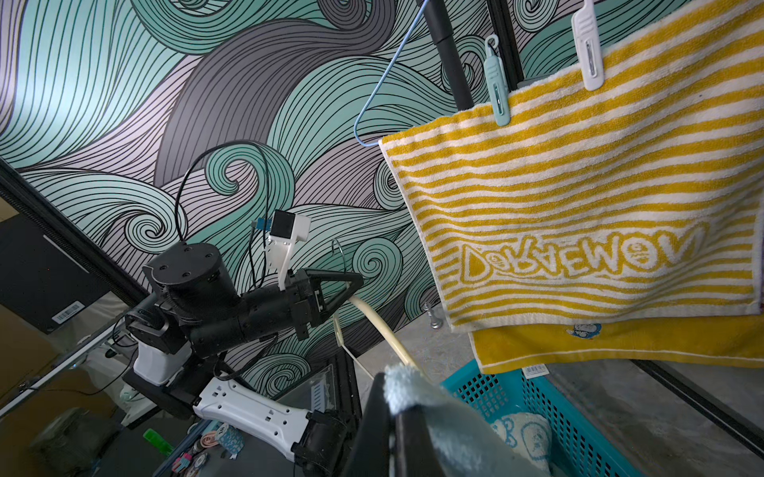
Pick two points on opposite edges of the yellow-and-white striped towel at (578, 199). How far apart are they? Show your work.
True span ~ 28.9 cm
Opposite edges: (571, 67), (586, 322)
Apparent span = sqrt((586 - 571)**2 + (322 - 67)**2) = 255 px
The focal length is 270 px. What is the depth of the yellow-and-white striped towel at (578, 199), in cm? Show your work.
Distance = focal length * true span / apparent span = 270 * 28.9 / 255 = 30.6 cm
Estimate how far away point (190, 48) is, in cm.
49.6
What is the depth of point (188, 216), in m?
0.583
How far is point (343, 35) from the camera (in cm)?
55.4
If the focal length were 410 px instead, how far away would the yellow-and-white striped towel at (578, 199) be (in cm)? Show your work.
Distance = focal length * true span / apparent span = 410 * 28.9 / 255 = 46.5 cm
